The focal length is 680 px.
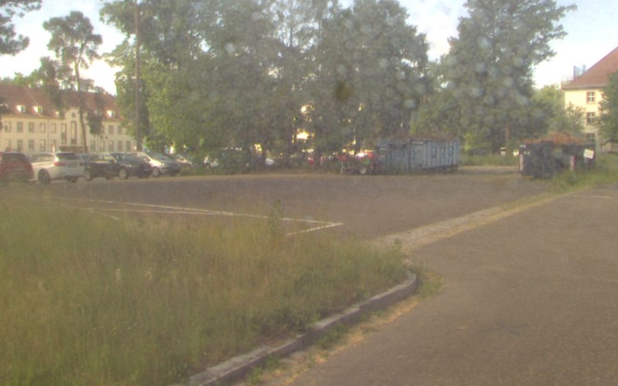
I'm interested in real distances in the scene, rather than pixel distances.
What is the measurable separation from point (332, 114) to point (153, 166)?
32.7 feet

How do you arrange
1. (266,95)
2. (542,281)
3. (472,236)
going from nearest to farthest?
(542,281), (472,236), (266,95)

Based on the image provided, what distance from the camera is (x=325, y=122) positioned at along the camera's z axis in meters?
33.8

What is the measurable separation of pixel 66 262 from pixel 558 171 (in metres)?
27.7

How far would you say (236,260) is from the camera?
23.4 ft

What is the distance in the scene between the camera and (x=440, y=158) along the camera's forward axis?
3604 centimetres

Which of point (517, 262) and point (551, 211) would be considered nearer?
point (517, 262)

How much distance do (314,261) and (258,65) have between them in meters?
30.0

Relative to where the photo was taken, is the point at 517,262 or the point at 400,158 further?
the point at 400,158

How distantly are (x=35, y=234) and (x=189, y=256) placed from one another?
2.05 meters

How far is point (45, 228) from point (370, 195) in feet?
44.2

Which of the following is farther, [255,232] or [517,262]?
[517,262]

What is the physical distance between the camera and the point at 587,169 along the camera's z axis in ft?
96.1

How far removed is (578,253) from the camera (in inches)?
398

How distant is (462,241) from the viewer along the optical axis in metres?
11.3

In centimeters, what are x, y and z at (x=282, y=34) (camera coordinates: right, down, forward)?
(-126, -724, 3182)

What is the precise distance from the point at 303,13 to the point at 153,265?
29064 mm

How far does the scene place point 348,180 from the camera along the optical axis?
2778 centimetres

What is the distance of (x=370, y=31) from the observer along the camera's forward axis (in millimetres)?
33409

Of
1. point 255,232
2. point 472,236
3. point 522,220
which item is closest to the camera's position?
point 255,232

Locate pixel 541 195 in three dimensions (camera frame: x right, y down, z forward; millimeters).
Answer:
(7704, 50, 22834)

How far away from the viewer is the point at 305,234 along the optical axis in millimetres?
8513

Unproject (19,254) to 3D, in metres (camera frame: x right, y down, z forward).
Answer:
(-2.95, 0.60, 6.83)
